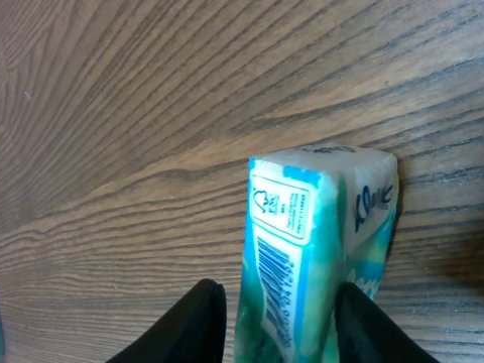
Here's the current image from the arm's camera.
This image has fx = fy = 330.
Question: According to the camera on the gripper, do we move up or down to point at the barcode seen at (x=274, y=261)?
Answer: Up.

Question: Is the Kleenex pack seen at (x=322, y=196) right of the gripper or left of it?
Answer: Right.

